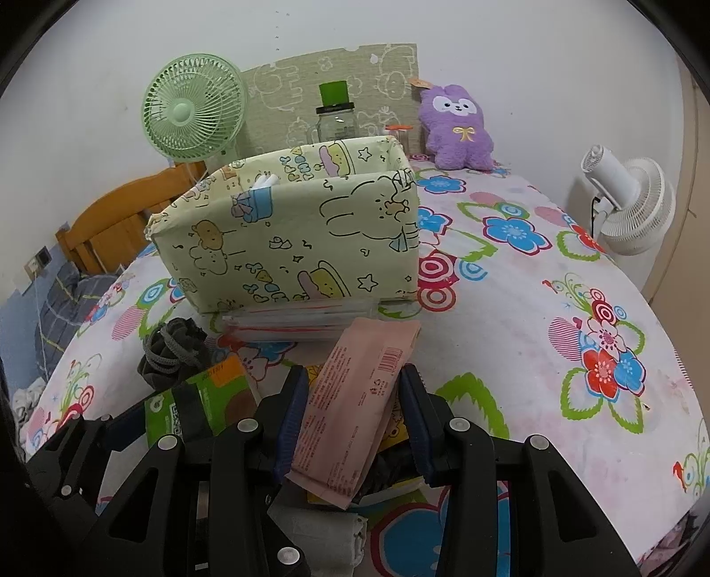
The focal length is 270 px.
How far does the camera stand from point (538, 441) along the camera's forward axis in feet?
0.21

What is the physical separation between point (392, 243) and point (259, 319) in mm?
97

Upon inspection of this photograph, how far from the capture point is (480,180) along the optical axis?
0.39 m

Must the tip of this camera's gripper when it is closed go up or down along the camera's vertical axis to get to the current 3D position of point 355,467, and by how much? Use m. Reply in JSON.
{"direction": "down", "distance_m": 0.028}

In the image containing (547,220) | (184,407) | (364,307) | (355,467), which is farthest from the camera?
(547,220)

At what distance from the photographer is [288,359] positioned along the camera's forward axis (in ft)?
0.58

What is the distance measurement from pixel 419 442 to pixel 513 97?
73.4cm

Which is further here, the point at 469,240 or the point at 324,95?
the point at 324,95

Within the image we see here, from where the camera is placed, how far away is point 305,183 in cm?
14.2

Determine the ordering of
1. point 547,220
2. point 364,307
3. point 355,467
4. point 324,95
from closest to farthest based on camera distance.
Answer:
point 355,467, point 364,307, point 547,220, point 324,95

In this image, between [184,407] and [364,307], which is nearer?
[184,407]

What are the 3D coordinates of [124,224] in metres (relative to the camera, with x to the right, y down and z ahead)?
(-0.780, -0.270, 0.659)

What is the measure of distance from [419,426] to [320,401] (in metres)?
0.05

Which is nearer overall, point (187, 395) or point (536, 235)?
point (187, 395)

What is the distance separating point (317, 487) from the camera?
9.1 cm

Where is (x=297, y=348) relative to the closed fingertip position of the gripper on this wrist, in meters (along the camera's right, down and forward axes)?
(-0.039, -0.006, 0.053)

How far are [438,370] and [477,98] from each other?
2.090 ft

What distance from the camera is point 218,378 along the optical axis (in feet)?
0.44

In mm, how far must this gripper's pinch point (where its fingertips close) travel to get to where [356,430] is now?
30

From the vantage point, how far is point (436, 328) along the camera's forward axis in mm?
179

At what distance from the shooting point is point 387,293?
19.1cm

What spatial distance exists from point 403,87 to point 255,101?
34.2 centimetres

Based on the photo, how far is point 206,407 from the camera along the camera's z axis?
11.9 centimetres

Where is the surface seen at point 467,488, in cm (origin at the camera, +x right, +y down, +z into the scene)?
(2.8, 4.5, 5.1)

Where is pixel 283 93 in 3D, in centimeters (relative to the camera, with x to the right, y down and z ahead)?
(-15.9, -48.4, 47.6)

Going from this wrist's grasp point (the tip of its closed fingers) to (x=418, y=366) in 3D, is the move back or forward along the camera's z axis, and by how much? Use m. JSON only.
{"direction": "forward", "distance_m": 0.031}

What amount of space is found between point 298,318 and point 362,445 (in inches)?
3.49
